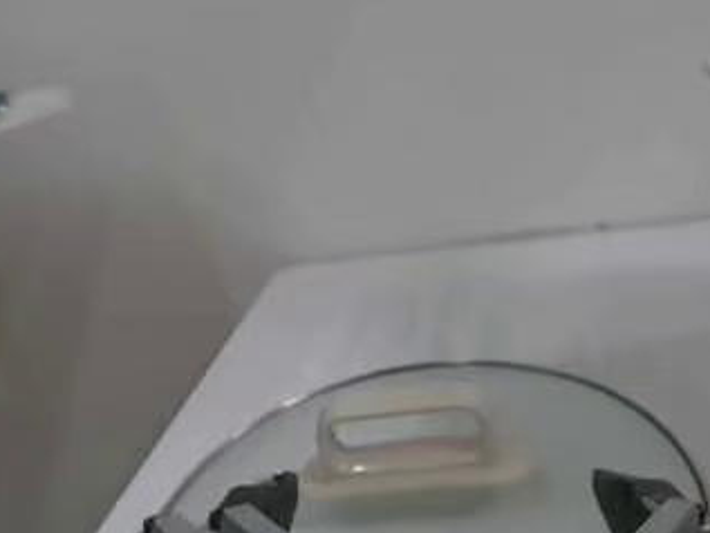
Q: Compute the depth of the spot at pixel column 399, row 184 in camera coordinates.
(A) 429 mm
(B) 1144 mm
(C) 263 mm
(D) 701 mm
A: (D) 701 mm
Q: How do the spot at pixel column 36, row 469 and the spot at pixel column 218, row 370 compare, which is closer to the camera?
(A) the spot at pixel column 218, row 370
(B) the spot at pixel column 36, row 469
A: (A) the spot at pixel column 218, row 370
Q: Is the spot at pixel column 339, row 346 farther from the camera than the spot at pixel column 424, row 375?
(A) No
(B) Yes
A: (B) Yes
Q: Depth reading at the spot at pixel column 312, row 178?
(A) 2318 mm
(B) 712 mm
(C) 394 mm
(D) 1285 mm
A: (B) 712 mm
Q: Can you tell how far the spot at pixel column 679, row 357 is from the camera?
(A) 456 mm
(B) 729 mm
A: (A) 456 mm
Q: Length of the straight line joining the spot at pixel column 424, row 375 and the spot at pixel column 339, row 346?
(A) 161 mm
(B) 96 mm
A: (B) 96 mm
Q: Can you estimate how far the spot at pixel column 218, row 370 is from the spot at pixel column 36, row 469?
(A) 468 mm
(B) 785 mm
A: (A) 468 mm
